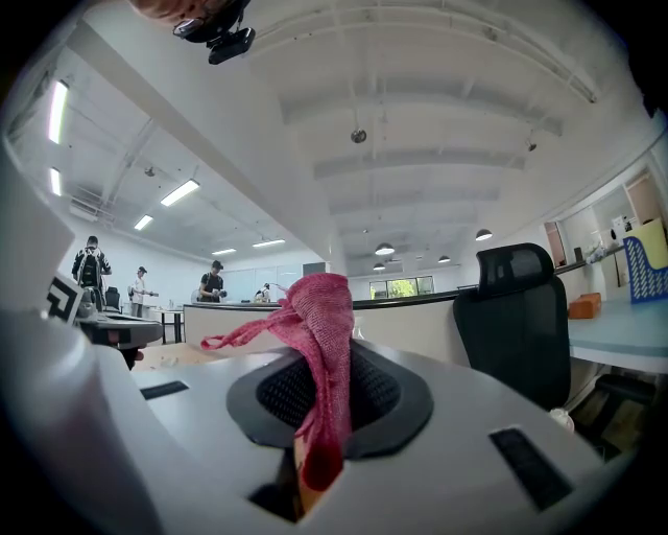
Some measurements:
greater camera distance (the spot at (303,136), the spot at (421,279)) = the spot at (421,279)
viewer distance to the spot at (312,182) = 10.2 feet
depth at the cloth located at (325,310) = 0.3 feet
measured distance the cloth located at (325,310) to the spot at (421,279) = 21.4 feet
the spot at (366,352) depth from viewpoint = 0.3 feet
depth excess of the spot at (292,272) over the spot at (412,185) = 6.2 feet
the spot at (259,222) camera depth = 13.8 feet
